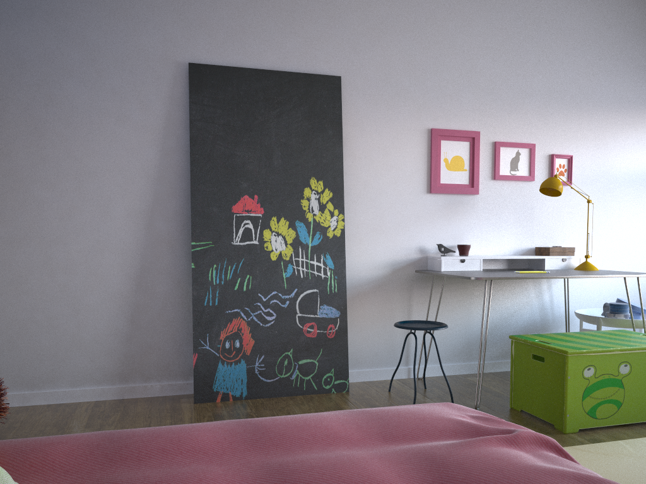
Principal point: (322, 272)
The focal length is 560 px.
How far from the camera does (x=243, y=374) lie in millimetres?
3344

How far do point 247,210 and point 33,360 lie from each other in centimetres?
151

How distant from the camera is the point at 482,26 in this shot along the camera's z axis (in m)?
3.90

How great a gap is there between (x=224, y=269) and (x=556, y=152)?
2.59 meters

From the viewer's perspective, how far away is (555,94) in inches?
161

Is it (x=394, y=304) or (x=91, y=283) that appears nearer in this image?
(x=91, y=283)

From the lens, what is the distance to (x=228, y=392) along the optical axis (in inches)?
130

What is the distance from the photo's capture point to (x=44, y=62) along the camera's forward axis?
3.14 metres

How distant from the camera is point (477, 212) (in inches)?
156

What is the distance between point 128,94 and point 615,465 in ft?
10.4

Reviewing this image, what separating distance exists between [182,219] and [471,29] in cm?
238

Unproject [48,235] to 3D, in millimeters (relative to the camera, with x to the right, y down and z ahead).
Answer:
(-1570, -214, 3199)

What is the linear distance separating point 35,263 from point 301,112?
1812 mm

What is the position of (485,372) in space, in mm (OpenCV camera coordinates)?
(1177, 726, 4047)

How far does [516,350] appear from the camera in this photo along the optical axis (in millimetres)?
3139

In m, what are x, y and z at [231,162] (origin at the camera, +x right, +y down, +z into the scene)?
(-0.55, -0.66, 3.38)

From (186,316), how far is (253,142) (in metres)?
1.14

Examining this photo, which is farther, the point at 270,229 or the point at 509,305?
the point at 509,305

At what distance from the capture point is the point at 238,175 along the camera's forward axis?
3384 millimetres

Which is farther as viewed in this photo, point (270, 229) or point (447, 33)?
point (447, 33)

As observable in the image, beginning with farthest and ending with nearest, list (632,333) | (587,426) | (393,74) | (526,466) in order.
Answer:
(393,74)
(632,333)
(587,426)
(526,466)

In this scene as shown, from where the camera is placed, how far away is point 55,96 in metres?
3.17

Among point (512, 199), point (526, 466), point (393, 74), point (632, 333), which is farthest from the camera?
point (512, 199)
